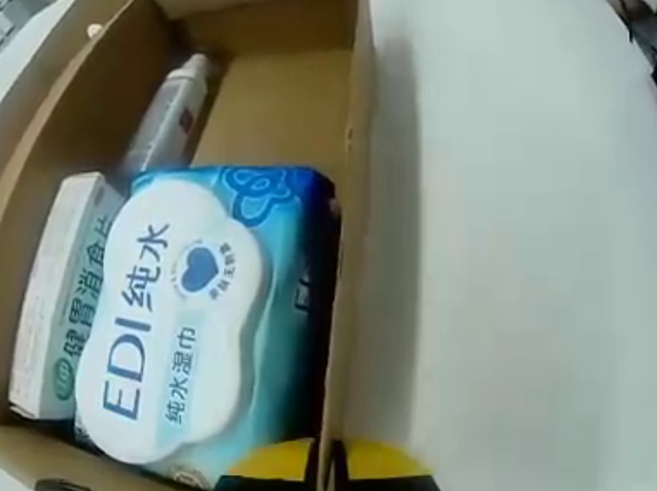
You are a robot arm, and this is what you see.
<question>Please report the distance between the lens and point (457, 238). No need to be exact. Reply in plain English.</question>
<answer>As far as I can tell, point (457, 238) is 7 inches from the camera.</answer>
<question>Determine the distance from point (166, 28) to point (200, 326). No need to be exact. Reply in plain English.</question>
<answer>In the real scene, point (166, 28) and point (200, 326) are separated by 9 inches, point to point.</answer>
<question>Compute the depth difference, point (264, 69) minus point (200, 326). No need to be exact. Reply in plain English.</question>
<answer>From the viewpoint, point (264, 69) is farther than point (200, 326) by approximately 5 inches.</answer>
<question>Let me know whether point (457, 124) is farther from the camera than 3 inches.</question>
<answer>Yes.</answer>
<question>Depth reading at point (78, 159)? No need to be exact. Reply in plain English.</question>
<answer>In camera coordinates, point (78, 159) has a depth of 6 inches.</answer>
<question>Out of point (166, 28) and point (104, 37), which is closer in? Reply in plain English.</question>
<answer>Weighing point (166, 28) against point (104, 37) for camera distance, the nearer is point (104, 37).</answer>
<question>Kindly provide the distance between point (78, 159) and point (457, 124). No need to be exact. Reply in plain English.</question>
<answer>A string stretched from point (78, 159) to point (457, 124) would measure 9 inches.</answer>
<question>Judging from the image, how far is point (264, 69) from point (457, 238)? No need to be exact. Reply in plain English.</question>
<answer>The estimated distance from point (457, 238) to point (264, 69) is 7 inches.</answer>
